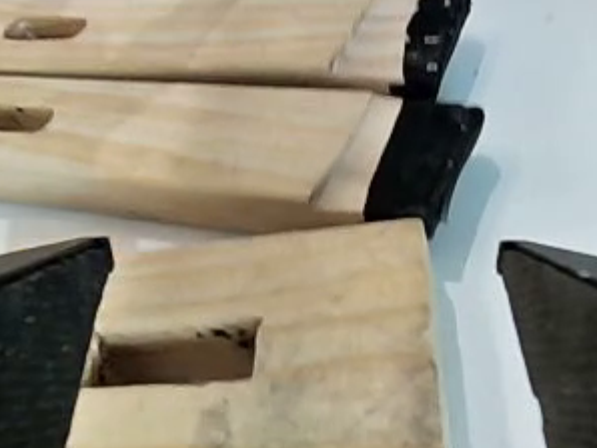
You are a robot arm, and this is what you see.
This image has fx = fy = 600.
Which of the surface at (23, 75) and the surface at (439, 41) is the camera farther from?
[A] the surface at (23, 75) [B] the surface at (439, 41)
[A] the surface at (23, 75)

Which is nearer in depth, the surface at (241, 319) or the surface at (557, 191)?
[A] the surface at (557, 191) [B] the surface at (241, 319)
[B] the surface at (241, 319)

Looking at this photo, what's the depth of the surface at (227, 105)?
[A] 74 cm [B] 17 cm [C] 8 cm [D] 35 cm
[B] 17 cm

From where the camera sits, does the surface at (363, 103) lie nearer than the surface at (173, 11)?
[A] Yes [B] No
[A] Yes

Estimate, in the real 3D scene, the distance from the surface at (227, 105) to the surface at (241, 319).
[A] 7 cm [B] 3 cm
[A] 7 cm

